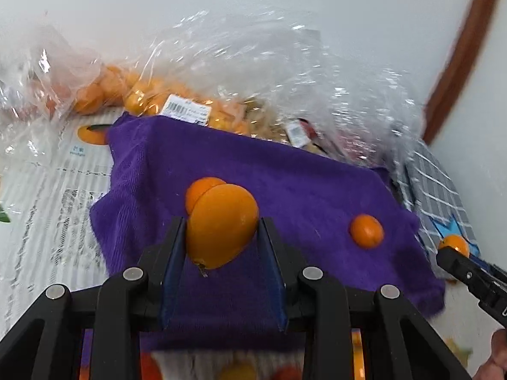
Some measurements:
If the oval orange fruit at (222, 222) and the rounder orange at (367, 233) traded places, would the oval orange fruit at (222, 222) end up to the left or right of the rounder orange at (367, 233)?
Right.

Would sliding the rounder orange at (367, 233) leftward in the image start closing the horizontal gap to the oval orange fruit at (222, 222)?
Yes.

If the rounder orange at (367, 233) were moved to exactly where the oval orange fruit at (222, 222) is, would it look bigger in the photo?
Yes.

